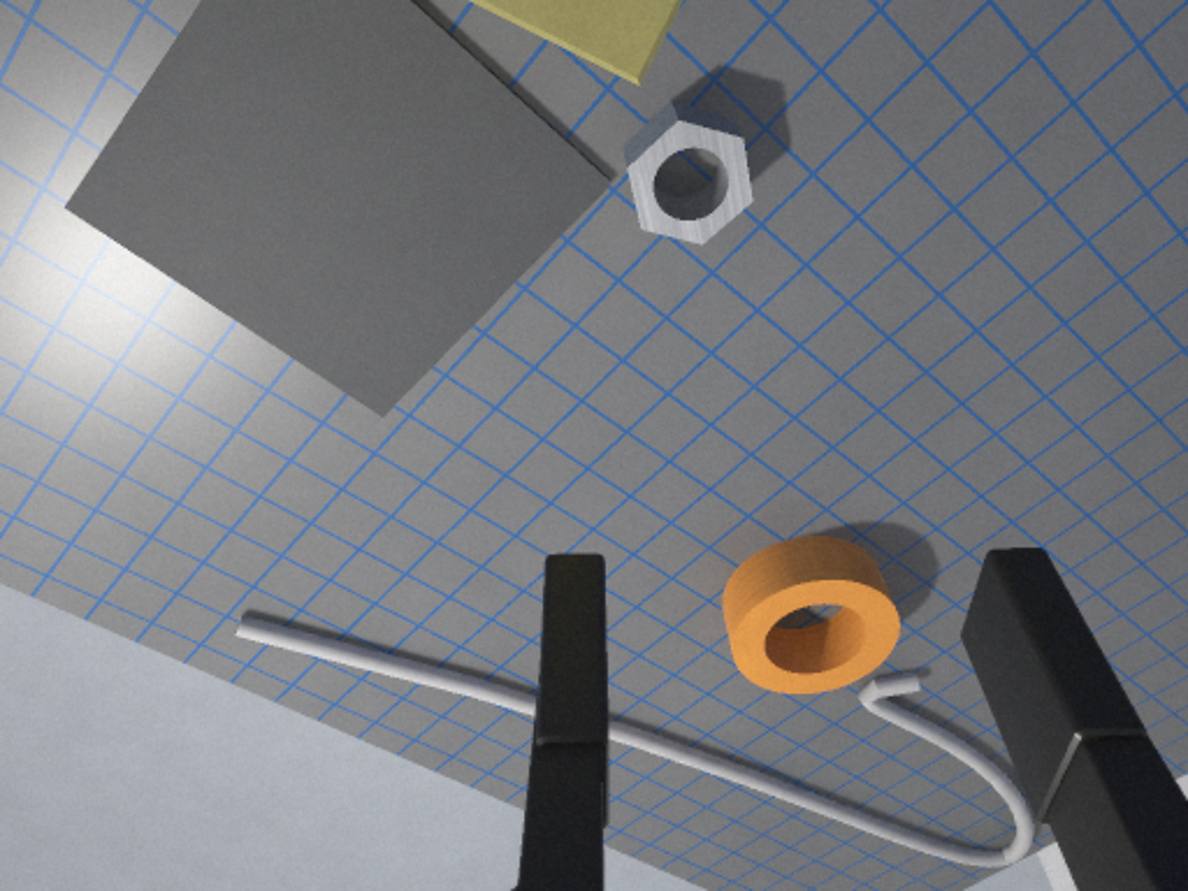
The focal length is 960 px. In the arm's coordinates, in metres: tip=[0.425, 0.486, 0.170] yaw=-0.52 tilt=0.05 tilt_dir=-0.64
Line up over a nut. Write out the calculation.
Nut: pixel (701, 205)
Where the gripper would land: (681, 236)
Offset right in the picture: about 0.003 m
Offset up in the picture: about 0.011 m
Picture right, in the arm's axes = (cos(yaw), sin(yaw)) = (cos(-0.52), sin(-0.52)) = (0.868, -0.497)
Picture up, in the arm's axes = (-sin(yaw), cos(yaw)) = (0.497, 0.868)
Move = offset right * picture right + offset up * picture up = 0.003 * (0.868, -0.497) + 0.011 * (0.497, 0.868) = (0.008, 0.008) m
Goal = tip + move = (0.425, 0.486) + (0.008, 0.008) = (0.433, 0.494) m
Length of the move = sqrt(0.008^2 + 0.008^2) = 0.011 m
Lined up already (within 0.02 m)? 0.011 < 0.02, so yes
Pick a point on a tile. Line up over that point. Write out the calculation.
Tile: pixel (337, 182)
Where the gripper would land: (681, 236)
Offset right in the picture: about -0.080 m
Offset up in the picture: about 0.017 m
Picture right, in the arm's axes = (cos(yaw), sin(yaw)) = (cos(-0.52), sin(-0.52)) = (0.868, -0.497)
Picture up, in the arm's axes = (-sin(yaw), cos(yaw)) = (0.497, 0.868)
Move = offset right * picture right + offset up * picture up = -0.080 * (0.868, -0.497) + 0.017 * (0.497, 0.868) = (-0.061, 0.055) m
Goal = tip + move = (0.425, 0.486) + (-0.061, 0.055) = (0.364, 0.541) m
Length of the move = sqrt((-0.061)^2 + 0.055^2) = 0.082 m
Lined up already (within 0.02 m)? 0.082 >= 0.02, so no
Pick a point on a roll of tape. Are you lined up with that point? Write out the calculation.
Roll of tape: pixel (822, 643)
Where the gripper would land: (681, 236)
Offset right in the picture: about 0.052 m
Offset up in the picture: about -0.142 m
Picture right, in the arm's axes = (cos(yaw), sin(yaw)) = (cos(-0.52), sin(-0.52)) = (0.868, -0.497)
Picture up, in the arm's axes = (-sin(yaw), cos(yaw)) = (0.497, 0.868)
Move = offset right * picture right + offset up * picture up = 0.052 * (0.868, -0.497) + (-0.142) * (0.497, 0.868) = (-0.025, -0.149) m
Goal = tip + move = (0.425, 0.486) + (-0.025, -0.149) = (0.400, 0.337) m
Length of the move = sqrt((-0.025)^2 + (-0.149)^2) = 0.151 m
Lined up (within 0.02 m)? 0.151 >= 0.02, so no
